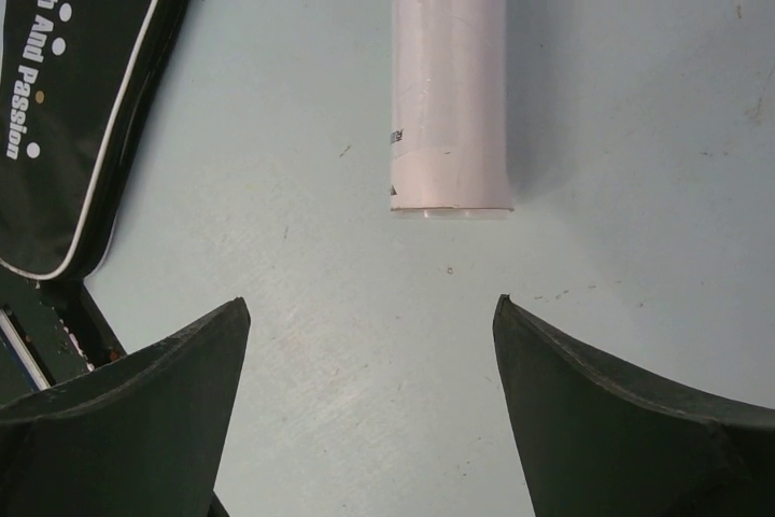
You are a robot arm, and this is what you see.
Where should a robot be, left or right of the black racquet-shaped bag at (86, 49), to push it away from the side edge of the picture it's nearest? left
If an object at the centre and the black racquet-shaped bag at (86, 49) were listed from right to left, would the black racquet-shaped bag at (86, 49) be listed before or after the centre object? after
